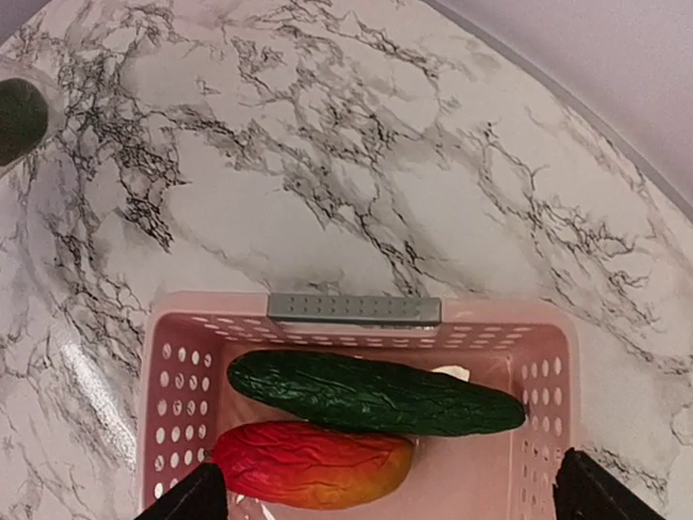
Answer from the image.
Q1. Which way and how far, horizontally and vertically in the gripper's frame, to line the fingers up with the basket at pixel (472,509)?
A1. Right by 54 millimeters and down by 147 millimeters

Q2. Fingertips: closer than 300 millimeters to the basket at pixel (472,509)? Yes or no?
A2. Yes

